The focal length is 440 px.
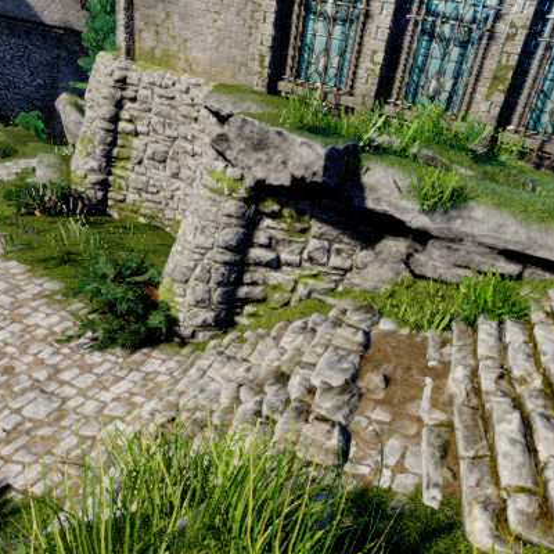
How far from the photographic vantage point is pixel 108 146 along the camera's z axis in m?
14.9

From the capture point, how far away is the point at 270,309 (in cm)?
894

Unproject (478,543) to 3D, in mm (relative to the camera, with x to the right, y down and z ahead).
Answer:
(1662, 2202, 3303)

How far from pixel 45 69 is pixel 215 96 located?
30.9 metres

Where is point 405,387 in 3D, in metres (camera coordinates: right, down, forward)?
(1.66, 1.43, 5.46)

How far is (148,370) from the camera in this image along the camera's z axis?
802 cm

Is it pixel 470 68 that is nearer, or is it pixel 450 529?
pixel 450 529

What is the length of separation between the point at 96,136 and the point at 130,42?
2.94 m

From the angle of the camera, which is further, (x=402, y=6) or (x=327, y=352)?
(x=402, y=6)

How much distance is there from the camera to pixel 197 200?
8.62 metres

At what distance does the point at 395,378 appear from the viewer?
5.65 metres

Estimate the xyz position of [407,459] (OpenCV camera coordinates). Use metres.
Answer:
(1.37, 1.91, 4.35)

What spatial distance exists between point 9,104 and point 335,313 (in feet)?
126

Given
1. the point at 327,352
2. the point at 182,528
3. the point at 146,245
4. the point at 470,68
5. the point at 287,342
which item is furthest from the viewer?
the point at 146,245

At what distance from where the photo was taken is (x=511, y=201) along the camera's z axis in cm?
694

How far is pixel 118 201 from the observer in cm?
1533

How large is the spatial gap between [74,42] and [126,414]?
36.3 metres

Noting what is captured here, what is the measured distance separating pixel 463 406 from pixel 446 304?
2.87m

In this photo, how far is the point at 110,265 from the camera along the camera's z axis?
9279 millimetres

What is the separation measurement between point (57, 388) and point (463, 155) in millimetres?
8359

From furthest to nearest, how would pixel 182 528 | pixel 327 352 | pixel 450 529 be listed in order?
1. pixel 327 352
2. pixel 450 529
3. pixel 182 528

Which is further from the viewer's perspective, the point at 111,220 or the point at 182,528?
the point at 111,220

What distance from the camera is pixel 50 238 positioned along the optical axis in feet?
41.2
